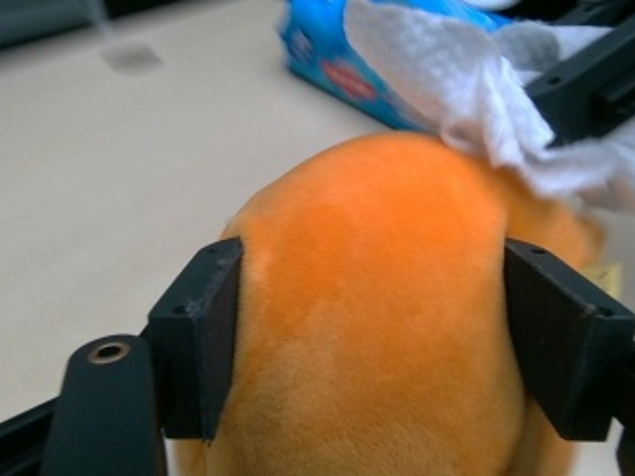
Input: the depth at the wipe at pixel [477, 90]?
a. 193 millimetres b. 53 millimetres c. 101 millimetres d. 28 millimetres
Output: c
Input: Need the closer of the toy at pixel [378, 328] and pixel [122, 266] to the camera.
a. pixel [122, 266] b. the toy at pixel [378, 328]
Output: b
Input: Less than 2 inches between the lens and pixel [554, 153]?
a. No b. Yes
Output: a
